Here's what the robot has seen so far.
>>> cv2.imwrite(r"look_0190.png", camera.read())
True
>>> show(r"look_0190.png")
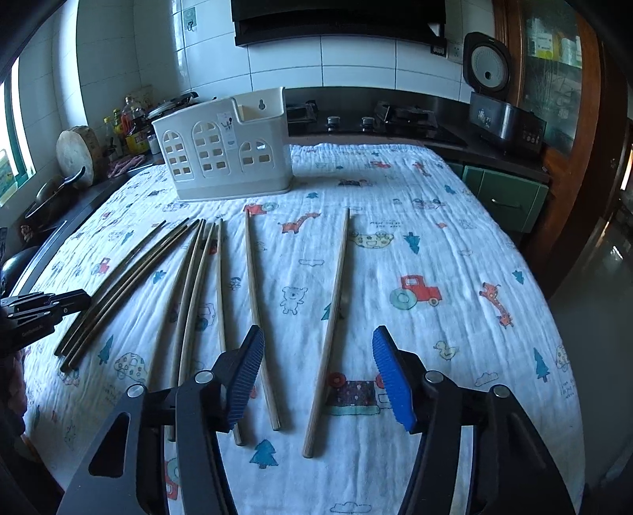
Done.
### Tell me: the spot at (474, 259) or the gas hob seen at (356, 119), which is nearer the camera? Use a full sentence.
Between the spot at (474, 259) and the gas hob seen at (356, 119), the one closer to the camera is the spot at (474, 259).

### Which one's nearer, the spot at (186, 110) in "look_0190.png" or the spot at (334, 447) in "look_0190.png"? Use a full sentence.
Of the spot at (334, 447) in "look_0190.png" and the spot at (186, 110) in "look_0190.png", the one nearer the lens is the spot at (334, 447) in "look_0190.png".

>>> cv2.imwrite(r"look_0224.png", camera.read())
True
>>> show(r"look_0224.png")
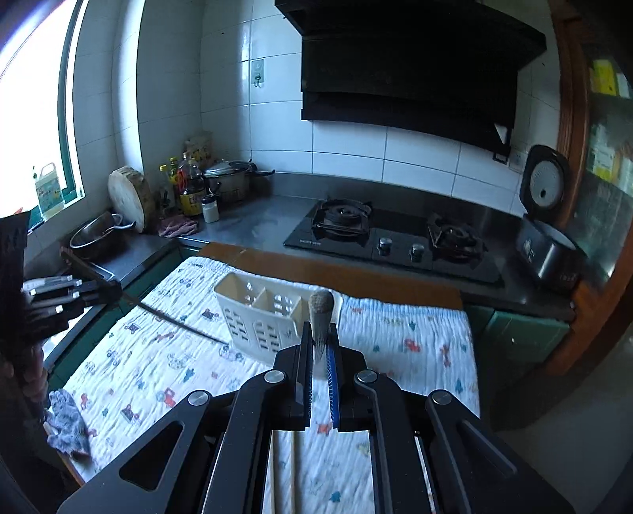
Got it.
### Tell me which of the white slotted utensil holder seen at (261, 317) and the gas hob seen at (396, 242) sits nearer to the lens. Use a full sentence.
Weighing the white slotted utensil holder seen at (261, 317) against the gas hob seen at (396, 242) for camera distance, the nearer is the white slotted utensil holder.

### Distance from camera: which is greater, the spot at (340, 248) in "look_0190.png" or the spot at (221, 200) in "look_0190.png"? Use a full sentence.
Of the two, the spot at (340, 248) in "look_0190.png" and the spot at (221, 200) in "look_0190.png", the farther is the spot at (221, 200) in "look_0190.png".

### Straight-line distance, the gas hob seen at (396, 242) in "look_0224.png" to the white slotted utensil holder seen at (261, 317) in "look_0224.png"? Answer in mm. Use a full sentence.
A straight line from the gas hob seen at (396, 242) in "look_0224.png" to the white slotted utensil holder seen at (261, 317) in "look_0224.png" would be 625 mm long.

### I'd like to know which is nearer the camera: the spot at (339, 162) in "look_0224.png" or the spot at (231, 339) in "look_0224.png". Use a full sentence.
Measured from the camera, the closer of the spot at (339, 162) in "look_0224.png" and the spot at (231, 339) in "look_0224.png" is the spot at (231, 339) in "look_0224.png".

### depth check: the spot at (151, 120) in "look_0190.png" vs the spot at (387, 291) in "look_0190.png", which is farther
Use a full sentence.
As for the spot at (151, 120) in "look_0190.png" and the spot at (387, 291) in "look_0190.png", the farther away is the spot at (151, 120) in "look_0190.png".

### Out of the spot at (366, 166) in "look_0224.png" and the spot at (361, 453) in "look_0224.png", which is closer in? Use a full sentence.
Of the spot at (366, 166) in "look_0224.png" and the spot at (361, 453) in "look_0224.png", the camera is closer to the spot at (361, 453) in "look_0224.png".

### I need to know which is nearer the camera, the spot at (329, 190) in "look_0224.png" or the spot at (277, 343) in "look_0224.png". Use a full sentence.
Weighing the spot at (329, 190) in "look_0224.png" against the spot at (277, 343) in "look_0224.png" for camera distance, the nearer is the spot at (277, 343) in "look_0224.png".

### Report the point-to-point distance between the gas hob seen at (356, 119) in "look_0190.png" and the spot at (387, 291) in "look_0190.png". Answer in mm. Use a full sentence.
In the real scene, the gas hob seen at (356, 119) in "look_0190.png" and the spot at (387, 291) in "look_0190.png" are separated by 817 mm, point to point.

